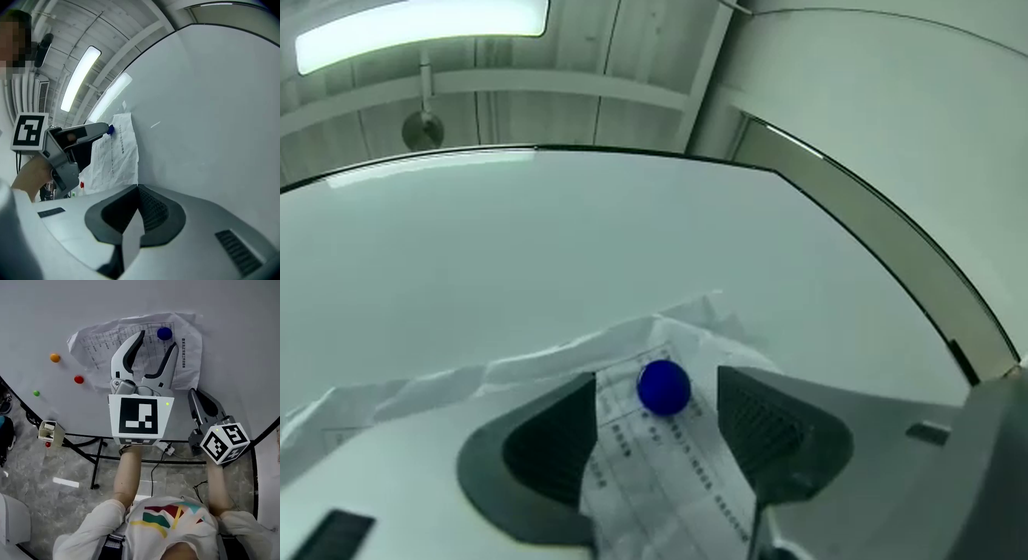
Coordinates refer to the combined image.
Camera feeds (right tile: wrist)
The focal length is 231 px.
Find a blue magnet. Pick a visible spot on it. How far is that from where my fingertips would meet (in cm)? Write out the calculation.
Where the fingertips would meet: at (672, 362), depth: about 11.0 cm
Blue magnet: at (663, 388), depth: about 11.1 cm
Ahead = object depth - fingertip depth = 11.1 - 11.0 = 0.1 cm
Right of the fingertips: about -0.5 cm
Down from the fingertips: about 1.5 cm
Distance = sqrt(ahead^2 + right^2 + down^2) = sqrt(0.1^2 + (-0.5)^2 + 1.5^2) = 1.6 cm
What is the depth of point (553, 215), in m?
0.207
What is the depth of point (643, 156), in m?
0.383
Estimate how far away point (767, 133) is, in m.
1.400
